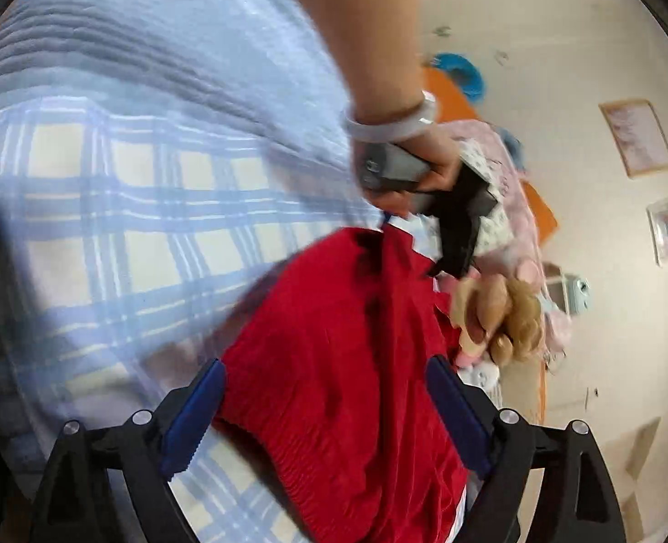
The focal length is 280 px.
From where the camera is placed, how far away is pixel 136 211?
110 millimetres

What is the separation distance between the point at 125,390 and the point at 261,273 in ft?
0.372

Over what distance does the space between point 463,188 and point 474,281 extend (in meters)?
0.702

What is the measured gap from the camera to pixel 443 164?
0.201 metres

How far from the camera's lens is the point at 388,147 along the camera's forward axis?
178 millimetres

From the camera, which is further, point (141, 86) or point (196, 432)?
point (141, 86)

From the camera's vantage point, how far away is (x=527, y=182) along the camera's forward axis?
1070mm

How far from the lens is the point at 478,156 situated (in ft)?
2.634

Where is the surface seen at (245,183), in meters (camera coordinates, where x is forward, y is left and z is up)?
(0.190, 0.064, 0.064)

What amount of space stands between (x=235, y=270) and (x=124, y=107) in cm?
12.5

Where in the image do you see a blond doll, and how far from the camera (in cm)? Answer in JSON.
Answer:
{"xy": [505, 321], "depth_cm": 82.7}

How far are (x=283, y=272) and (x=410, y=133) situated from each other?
0.413 ft

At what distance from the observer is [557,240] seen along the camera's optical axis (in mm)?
1069

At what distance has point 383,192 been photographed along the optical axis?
0.703 feet

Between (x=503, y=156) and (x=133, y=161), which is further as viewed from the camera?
(x=503, y=156)

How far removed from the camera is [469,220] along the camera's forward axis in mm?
252

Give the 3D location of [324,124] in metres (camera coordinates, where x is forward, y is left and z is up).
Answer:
(0.376, 0.013, 0.216)

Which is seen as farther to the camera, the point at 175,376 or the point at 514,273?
the point at 514,273
